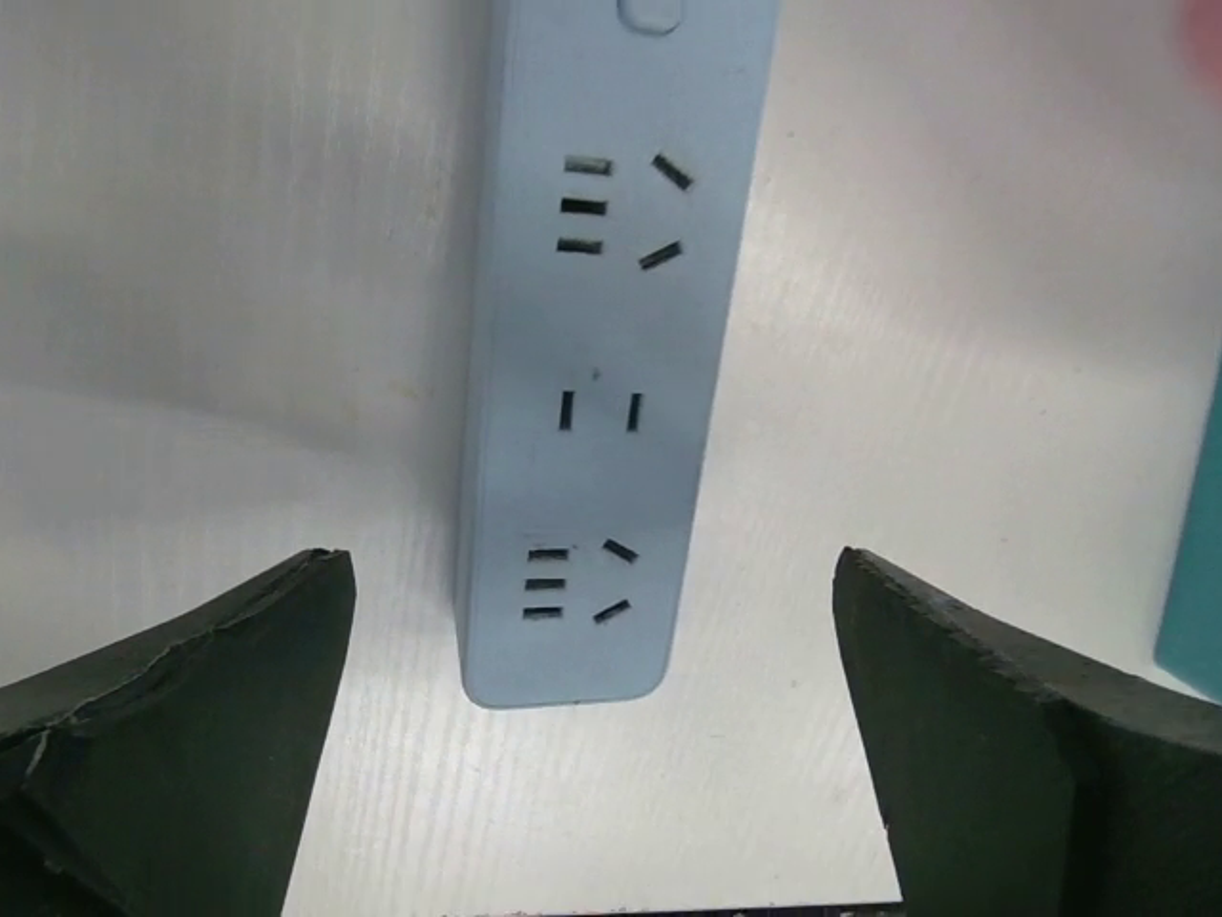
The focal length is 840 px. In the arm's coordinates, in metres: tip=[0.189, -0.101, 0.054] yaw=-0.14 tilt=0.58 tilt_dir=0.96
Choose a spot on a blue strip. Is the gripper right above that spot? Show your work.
Blue strip: pixel (600, 383)
Spot straight below the gripper: (552, 515)
Offset right in the picture ≈ 0.010 m
Offset up in the picture ≈ 0.026 m
Picture right, in the arm's axes = (cos(yaw), sin(yaw)) = (cos(-0.14), sin(-0.14)) = (0.990, -0.140)
Picture up, in the arm's axes = (-sin(yaw), cos(yaw)) = (0.140, 0.990)
Move = offset right · picture right + offset up · picture up = 0.010 · (0.990, -0.140) + 0.026 · (0.140, 0.990) = (0.014, 0.024) m
Target = tip + move = (0.189, -0.101) + (0.014, 0.024) = (0.203, -0.077) m
Length of the move = √(0.014² + 0.024²) = 0.028 m
Lined up (within 0.02 m)? 0.028 ≥ 0.02, so no
